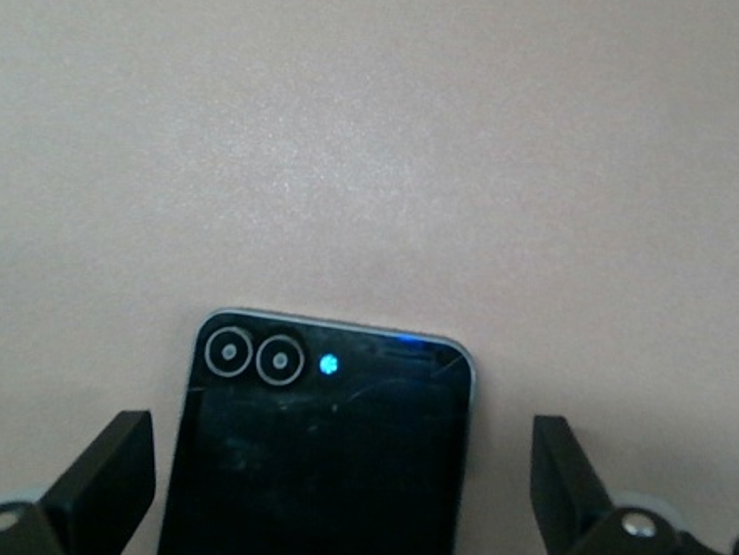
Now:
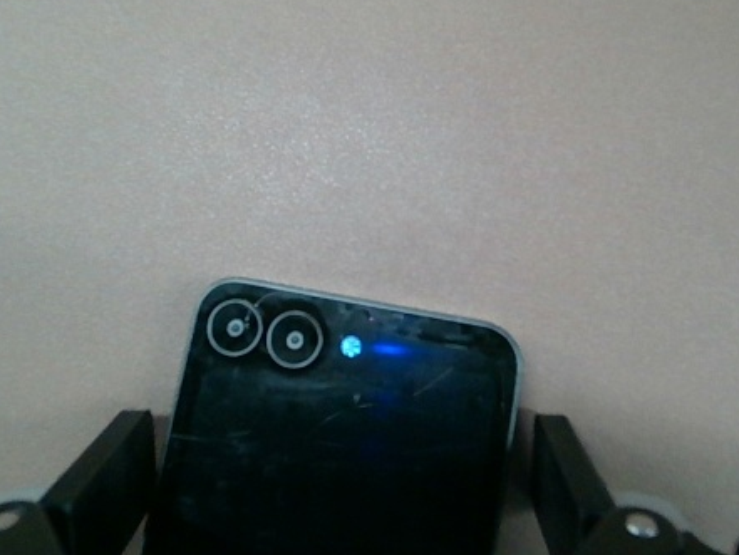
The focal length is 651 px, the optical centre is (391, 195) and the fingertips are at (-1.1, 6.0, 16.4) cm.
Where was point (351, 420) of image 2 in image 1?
[330, 426]
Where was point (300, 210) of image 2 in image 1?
[283, 243]
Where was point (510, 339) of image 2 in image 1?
[465, 353]
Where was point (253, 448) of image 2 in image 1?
[248, 453]
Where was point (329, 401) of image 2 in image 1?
[310, 411]
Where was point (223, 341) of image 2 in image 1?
[219, 363]
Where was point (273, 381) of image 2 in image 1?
[263, 396]
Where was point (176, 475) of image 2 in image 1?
[183, 478]
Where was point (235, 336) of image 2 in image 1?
[229, 359]
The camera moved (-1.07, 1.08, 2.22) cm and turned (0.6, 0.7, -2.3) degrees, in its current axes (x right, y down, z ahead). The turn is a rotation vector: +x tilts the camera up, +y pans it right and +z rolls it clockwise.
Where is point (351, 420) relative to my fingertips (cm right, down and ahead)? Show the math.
Same point in image 1: (330, 426)
Lens distortion: small
Corrected for the turn = (330, 426) rotated by (-0.6, -0.7, 2.3) degrees = (312, 431)
Shift in x = 312 − 351 = -39 px
Pixels from centre = 312 − 391 = -79 px
Depth = (focal length × move right − pixels from centre × move ahead) / shift = (651 × (-1.07) − (-79) × 2.22) / (-39) = (-696.57 − (-175.38)) / (-39) = -521.19 / (-39) = 13.4 cm
Right of the camera = (x − centre x) × depth / focal length = (351 − 391) × 13.4 / 651 = -0.8 cm
Down from the camera = (y − centre y) × depth / focal length = (420 − 195) × 13.4 / 651 = 4.6 cm
From the fingertips = (right, down, depth) − fingertips = (-0.8, 4.6, 13.4) − (-1.1, 6.0, 16.4) = (0.3, -1.4, -3.0) cm
Between the fingers? maybe
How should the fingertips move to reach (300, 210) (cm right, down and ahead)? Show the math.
Same point in image 1: (283, 243)
Lens distortion: small
Corrected for the turn = (283, 243) rotated by (-0.6, -0.7, 2.3) degrees = (273, 245)
Shift in y = 245 − 210 = 35 px
Pixels from centre = 245 − 195 = 50 px
Depth = (focal length × move down − pixels from centre × move ahead) / shift = (651 × 1.08 − 50 × 2.22) / 35 = (703.08 − 111) / 35 = 592.08 / 35 = 16.9 cm
Right of the camera = (x − centre x) × depth / focal length = (300 − 391) × 16.9 / 651 = -2.4 cm
Down from the camera = (y − centre y) × depth / focal length = (210 − 195) × 16.9 / 651 = 0.4 cm
From the fingertips = (right, down, depth) − fingertips = (-2.4, 0.4, 16.9) − (-1.1, 6.0, 16.4) = (-1.3, -5.6, 0.5) cm
Between the fingers? no
